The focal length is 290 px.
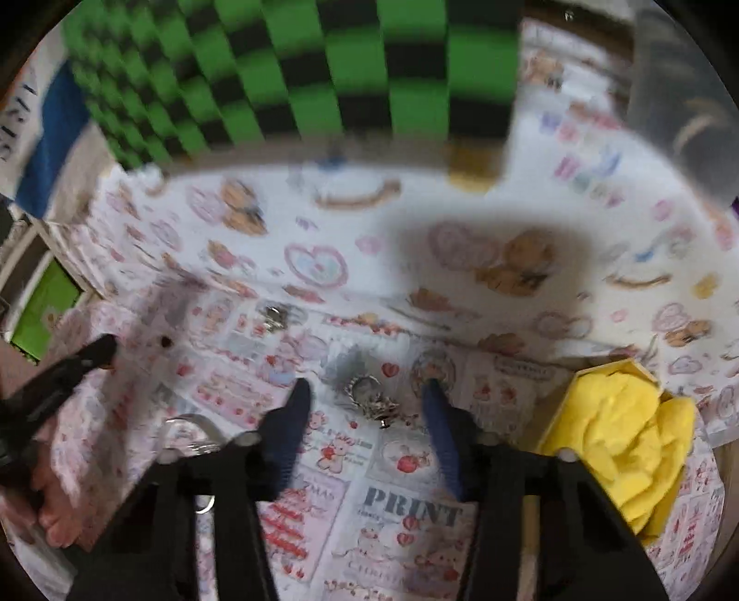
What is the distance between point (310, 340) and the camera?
0.190 meters

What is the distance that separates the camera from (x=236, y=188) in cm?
11.5

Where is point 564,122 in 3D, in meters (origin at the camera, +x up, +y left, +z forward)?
(0.063, -0.065, 0.061)

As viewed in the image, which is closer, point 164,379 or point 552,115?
point 552,115

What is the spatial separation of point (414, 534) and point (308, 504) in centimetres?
6.1

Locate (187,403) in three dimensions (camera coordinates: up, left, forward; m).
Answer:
(-0.066, 0.129, 0.166)

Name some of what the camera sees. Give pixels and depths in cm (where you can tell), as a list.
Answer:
- yellow-lined box (618, 443)
- silver bangle (193, 433)
- small silver clasp (274, 316): 20.3 cm

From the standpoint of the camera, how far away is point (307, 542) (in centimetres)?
11.6

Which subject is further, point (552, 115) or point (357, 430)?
point (357, 430)

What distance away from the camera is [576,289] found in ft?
0.328

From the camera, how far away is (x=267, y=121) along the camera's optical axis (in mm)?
63

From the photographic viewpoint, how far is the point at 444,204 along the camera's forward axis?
93 mm

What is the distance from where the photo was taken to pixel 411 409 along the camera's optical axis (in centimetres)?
15.7

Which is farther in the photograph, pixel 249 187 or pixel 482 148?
pixel 249 187

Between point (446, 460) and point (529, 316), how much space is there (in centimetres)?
8.4

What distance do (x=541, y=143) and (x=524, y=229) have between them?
3.4 centimetres

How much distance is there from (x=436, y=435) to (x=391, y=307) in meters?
0.082

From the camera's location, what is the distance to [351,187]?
0.327ft
